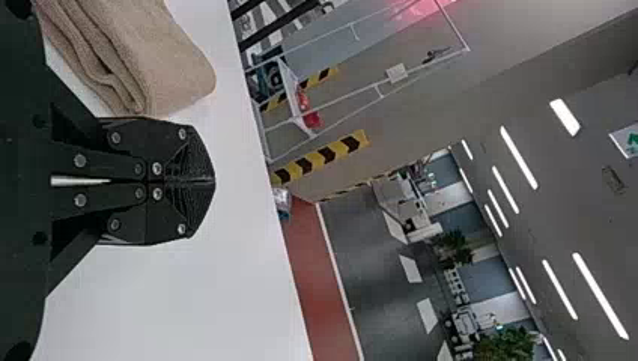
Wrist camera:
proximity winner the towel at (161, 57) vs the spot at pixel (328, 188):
The towel at (161, 57)
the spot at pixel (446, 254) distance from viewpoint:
12.42 m
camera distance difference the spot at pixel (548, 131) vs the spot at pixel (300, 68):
1.55 m
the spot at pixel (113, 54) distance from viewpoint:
0.30 m
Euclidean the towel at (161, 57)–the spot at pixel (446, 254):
13.34 m
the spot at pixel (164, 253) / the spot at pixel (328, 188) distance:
2.56 m
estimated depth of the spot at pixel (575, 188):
4.19 m
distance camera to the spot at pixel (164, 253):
0.32 m
